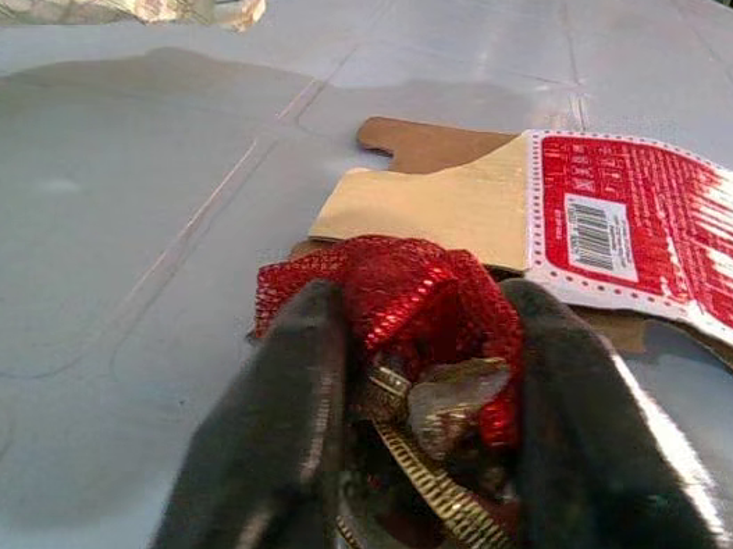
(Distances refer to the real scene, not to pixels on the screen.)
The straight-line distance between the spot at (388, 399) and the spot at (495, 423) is 15 millimeters.
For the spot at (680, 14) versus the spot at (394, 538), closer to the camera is the spot at (394, 538).
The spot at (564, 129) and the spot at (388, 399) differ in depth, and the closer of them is the spot at (388, 399).
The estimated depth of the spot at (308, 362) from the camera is 73 millimeters.
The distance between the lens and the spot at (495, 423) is 74 millimeters.
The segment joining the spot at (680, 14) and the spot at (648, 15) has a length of 56 millimeters.
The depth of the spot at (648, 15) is 466 millimeters.
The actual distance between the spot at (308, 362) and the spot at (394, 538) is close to 26 millimeters.
